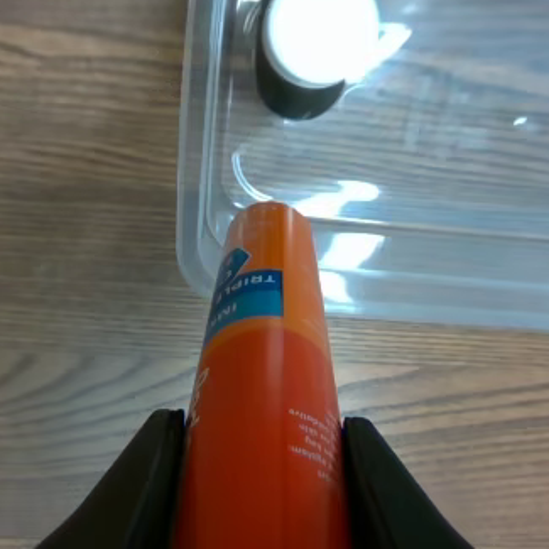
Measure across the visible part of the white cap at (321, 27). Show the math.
Actual size ≈ 3.2 cm
Endpoints: (264, 27), (379, 27)
Size in the image = 379 - 264 = 115 px
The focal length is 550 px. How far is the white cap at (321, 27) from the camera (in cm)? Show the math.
Distance from the camera = focal length × actual size / size in the image = 550 × 3.2 / 115 = 15.3 cm
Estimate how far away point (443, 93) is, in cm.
26.4
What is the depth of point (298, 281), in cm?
11.2
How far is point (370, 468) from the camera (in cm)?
7.3
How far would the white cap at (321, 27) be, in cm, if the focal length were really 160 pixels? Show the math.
Distance from the camera = focal length × actual size / size in the image = 160 × 3.2 / 115 = 4.5 cm
